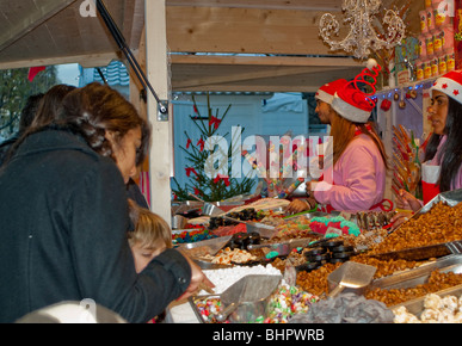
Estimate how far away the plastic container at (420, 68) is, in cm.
496.3
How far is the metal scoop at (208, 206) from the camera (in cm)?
473.6
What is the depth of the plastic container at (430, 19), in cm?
460.9
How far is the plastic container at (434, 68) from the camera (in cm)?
459.8
